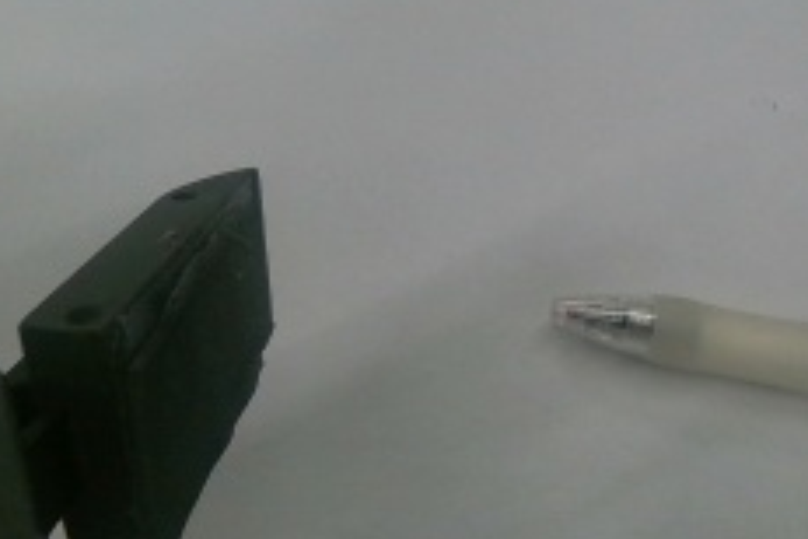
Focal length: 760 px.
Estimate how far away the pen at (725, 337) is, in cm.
12.7
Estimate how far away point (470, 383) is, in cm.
12.4
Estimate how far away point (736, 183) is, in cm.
14.6
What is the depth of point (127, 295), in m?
0.07
